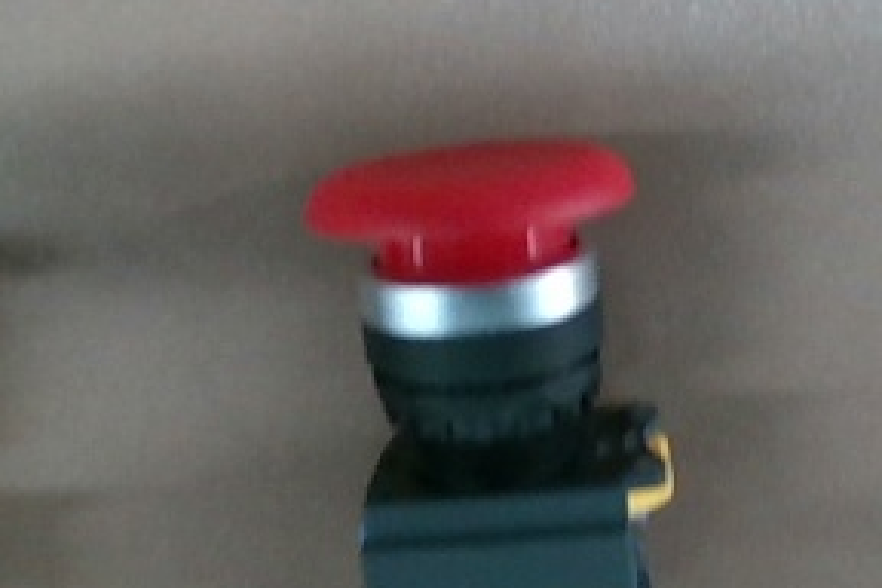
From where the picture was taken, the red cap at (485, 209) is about 13.7 centimeters away.
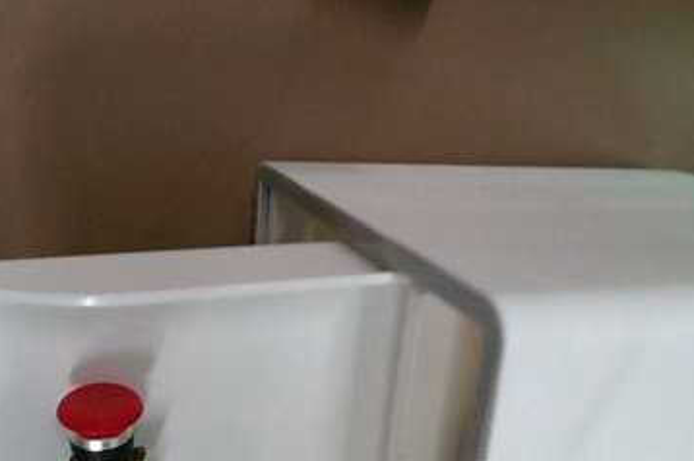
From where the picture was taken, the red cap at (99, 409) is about 34.4 centimeters away.
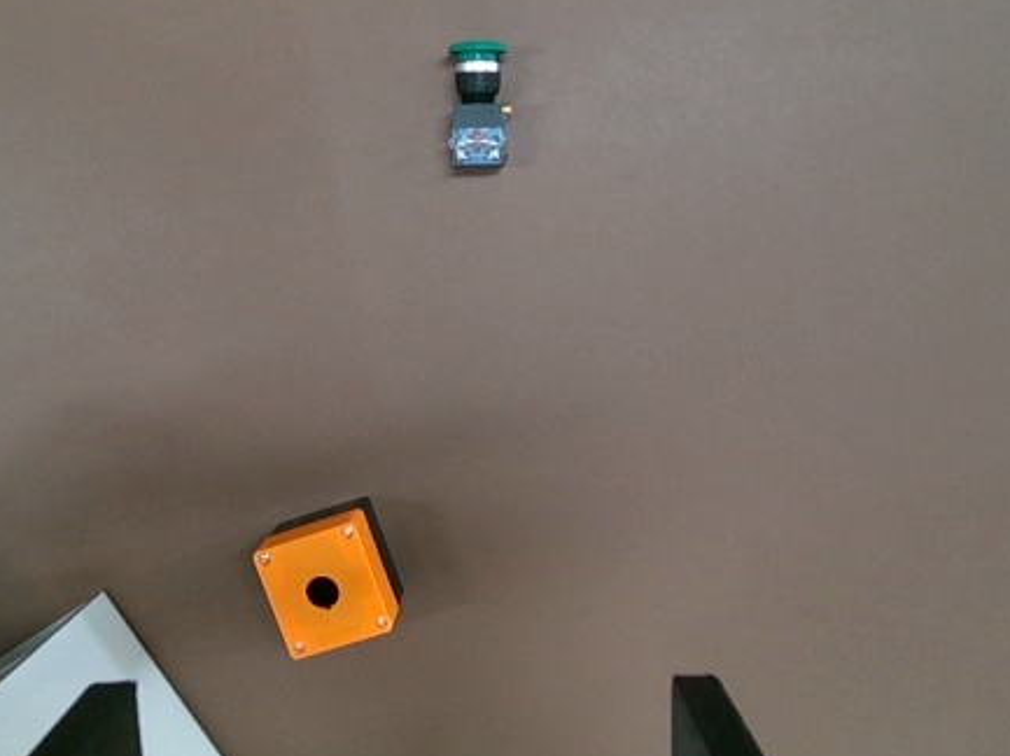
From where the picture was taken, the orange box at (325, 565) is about 59.1 centimeters away.
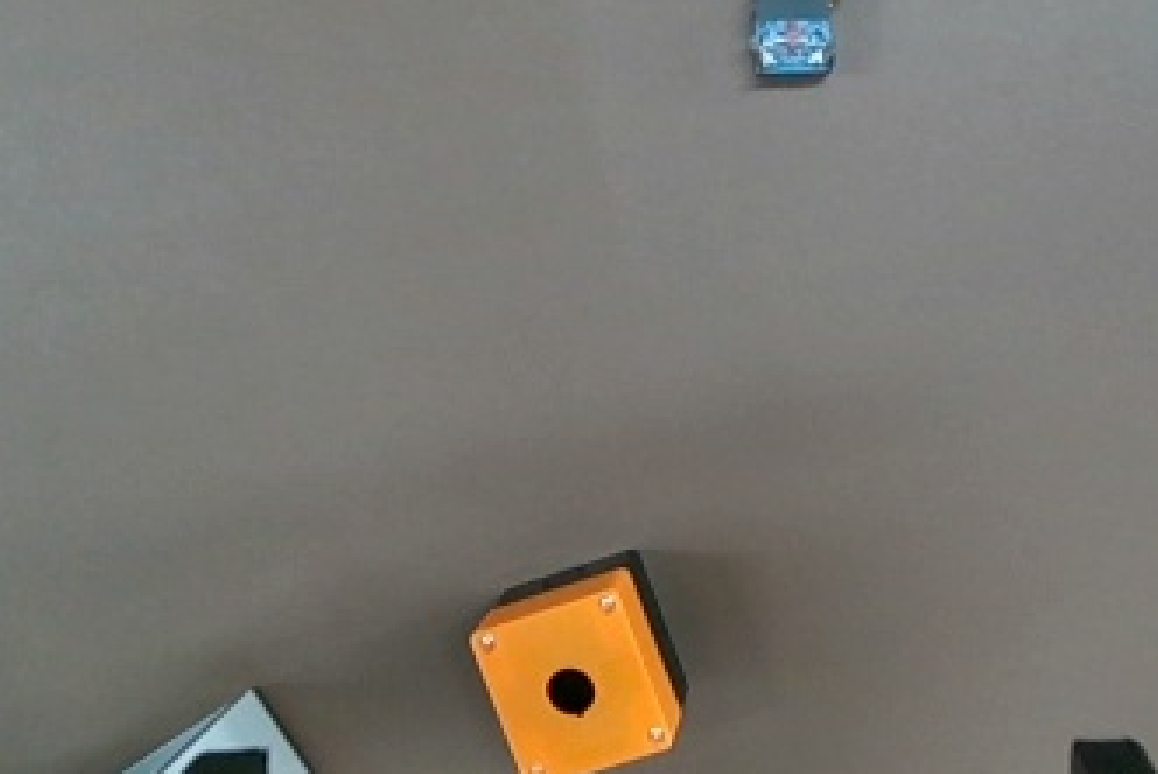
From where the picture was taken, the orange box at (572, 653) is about 61.1 centimeters away.
